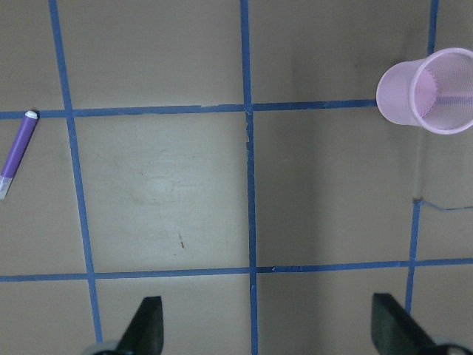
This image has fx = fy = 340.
I want to know the distance between the gripper fingertips and the purple pen. Answer in m.
Answer:
About 0.421 m.
